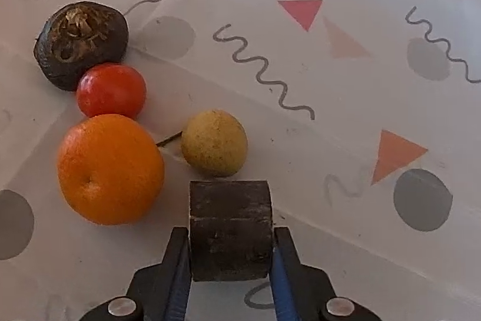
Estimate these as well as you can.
**Question:** Reading this photo left to right like a line of text, which comes first, the pale yellow fruit at pixel (213, 142) or the dark wrinkled fruit at pixel (80, 42)?
**Answer:** the dark wrinkled fruit

**Question:** When passing the dark wrinkled fruit at pixel (80, 42) over to the dark brown cylindrical chunk at pixel (231, 220), does the object travel rightward in the photo?
**Answer:** yes

**Question:** If a box is put right beside the red tomato at pixel (112, 89) on its right-hand side in the picture, is it horizontally closer to the pale yellow fruit at pixel (213, 142) than the red tomato at pixel (112, 89) is?
**Answer:** yes

**Question:** A person stands in front of the camera, facing it. Which of their hands, left or right, is nearer to the red tomato at pixel (112, 89)?
**Answer:** right

